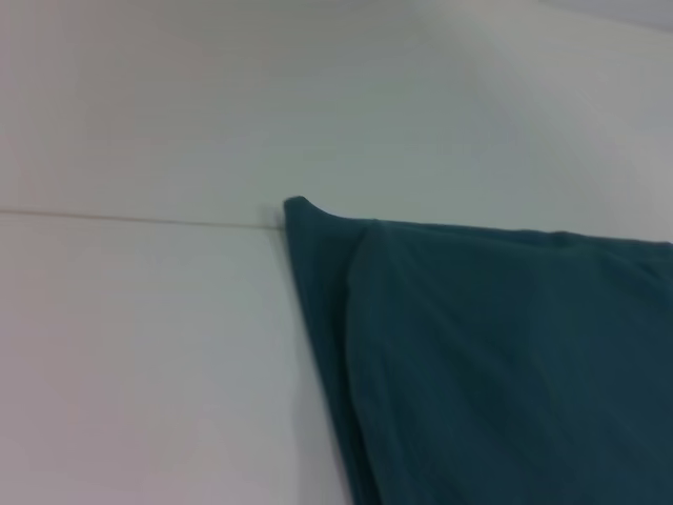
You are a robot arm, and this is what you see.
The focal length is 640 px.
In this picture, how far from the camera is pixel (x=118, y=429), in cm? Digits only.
22.7
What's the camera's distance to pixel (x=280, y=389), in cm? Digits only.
25.8
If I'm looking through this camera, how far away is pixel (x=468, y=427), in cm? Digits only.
26.4
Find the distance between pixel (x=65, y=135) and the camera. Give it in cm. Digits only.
36.1
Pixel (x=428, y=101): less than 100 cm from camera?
Yep
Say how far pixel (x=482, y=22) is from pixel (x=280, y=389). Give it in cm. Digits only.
65.3
